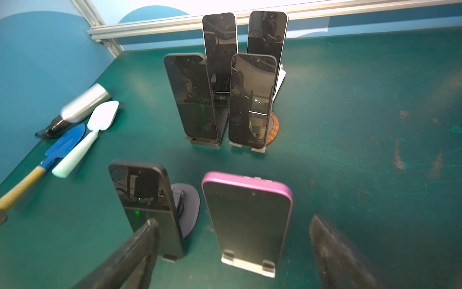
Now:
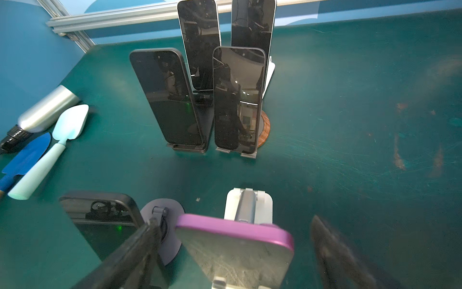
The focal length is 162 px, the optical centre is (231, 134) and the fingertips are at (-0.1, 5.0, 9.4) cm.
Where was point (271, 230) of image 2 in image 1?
[277, 184]
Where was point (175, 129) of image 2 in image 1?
[194, 124]
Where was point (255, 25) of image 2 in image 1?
[268, 37]
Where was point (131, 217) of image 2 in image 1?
[163, 186]
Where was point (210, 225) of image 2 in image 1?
[229, 179]
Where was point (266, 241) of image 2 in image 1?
[272, 191]
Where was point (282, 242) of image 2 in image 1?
[284, 192]
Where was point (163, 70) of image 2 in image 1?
[183, 74]
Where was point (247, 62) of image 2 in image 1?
[258, 71]
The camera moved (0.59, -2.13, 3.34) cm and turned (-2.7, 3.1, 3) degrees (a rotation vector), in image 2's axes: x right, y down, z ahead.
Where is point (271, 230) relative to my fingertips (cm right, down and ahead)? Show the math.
Match in image 1: (277, 184)
Lens distortion: small
Corrected for the turn = (277, 184) rotated by (2.7, -3.1, -3) degrees = (269, 173)
Parallax in y = 173 - 230 = -57 px
Pixels from centre = 173 - 134 = 39 px
Depth = (focal length * move down - pixels from centre * move ahead) / parallax = (162 * (-2.13) - 39 * 3.34) / (-57) = (-345.06 - 130.26) / (-57) = -475.32 / (-57) = 8.3 cm
Right of the camera ≈ 2.0 cm
Down from the camera ≈ 4.6 cm
From the fingertips = (right, down, depth) - fingertips = (2.0, 4.6, 8.3) - (-0.1, 5.0, 9.4) = (2.1, -0.4, -1.1) cm
Between the fingers? maybe
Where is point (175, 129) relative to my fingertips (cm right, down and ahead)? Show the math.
Match in image 1: (194, 124)
Lens distortion: small
Corrected for the turn = (194, 124) rotated by (2.7, -3.1, -3) degrees = (184, 118)
Parallax in y = 118 - 129 = -11 px
Pixels from centre = 118 - 134 = -16 px
Depth = (focal length * move down - pixels from centre * move ahead) / parallax = (162 * (-2.13) - (-16) * 3.34) / (-11) = (-345.06 - (-53.44)) / (-11) = -291.62 / (-11) = 26.5 cm
Right of the camera ≈ -9.2 cm
Down from the camera ≈ -0.6 cm
From the fingertips = (right, down, depth) - fingertips = (-9.2, -0.6, 26.5) - (-0.1, 5.0, 9.4) = (-9.1, -5.6, 17.1) cm
Between the fingers? no
